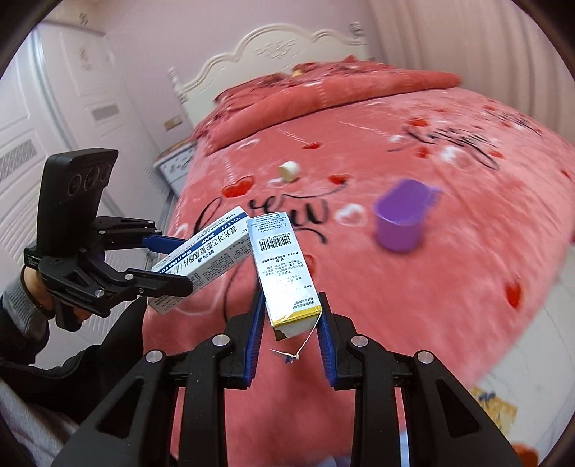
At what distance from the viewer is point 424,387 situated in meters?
0.050

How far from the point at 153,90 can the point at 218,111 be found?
0.964 meters

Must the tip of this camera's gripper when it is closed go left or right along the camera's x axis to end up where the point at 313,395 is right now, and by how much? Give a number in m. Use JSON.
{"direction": "right", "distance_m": 0.024}

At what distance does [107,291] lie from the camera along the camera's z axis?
11.2cm

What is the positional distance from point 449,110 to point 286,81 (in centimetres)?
110.9

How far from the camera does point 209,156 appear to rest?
31.46 inches

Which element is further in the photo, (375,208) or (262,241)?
(375,208)

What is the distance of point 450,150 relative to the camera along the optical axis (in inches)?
14.94

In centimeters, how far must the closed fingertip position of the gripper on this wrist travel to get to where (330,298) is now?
12.1

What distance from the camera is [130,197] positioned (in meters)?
1.132

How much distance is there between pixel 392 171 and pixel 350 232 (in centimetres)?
18.7

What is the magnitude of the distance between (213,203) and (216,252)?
35.4 cm

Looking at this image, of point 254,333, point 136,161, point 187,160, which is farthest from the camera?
point 187,160

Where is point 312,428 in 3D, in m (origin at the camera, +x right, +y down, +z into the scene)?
(0.024, 0.171, 0.153)

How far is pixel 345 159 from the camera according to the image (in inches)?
17.89

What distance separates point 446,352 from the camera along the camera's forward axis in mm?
163

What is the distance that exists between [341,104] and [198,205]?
0.780m

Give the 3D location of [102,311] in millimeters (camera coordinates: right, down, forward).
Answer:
(-124, 45, 106)

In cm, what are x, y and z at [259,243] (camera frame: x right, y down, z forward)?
(-1.5, -0.1, 12.4)

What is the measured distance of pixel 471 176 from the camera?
0.301 meters

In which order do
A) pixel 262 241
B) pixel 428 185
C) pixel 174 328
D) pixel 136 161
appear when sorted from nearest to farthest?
1. pixel 262 241
2. pixel 174 328
3. pixel 428 185
4. pixel 136 161

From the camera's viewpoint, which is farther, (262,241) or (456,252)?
(456,252)

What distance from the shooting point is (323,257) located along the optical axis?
0.925ft

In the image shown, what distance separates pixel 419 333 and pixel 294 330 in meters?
0.163

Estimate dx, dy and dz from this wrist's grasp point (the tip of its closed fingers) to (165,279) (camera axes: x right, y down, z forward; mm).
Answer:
(-90, -11, 17)

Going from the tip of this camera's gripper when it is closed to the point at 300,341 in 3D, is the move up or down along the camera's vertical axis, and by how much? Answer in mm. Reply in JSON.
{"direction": "down", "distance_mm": 62}

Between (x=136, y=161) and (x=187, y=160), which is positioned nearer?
(x=136, y=161)
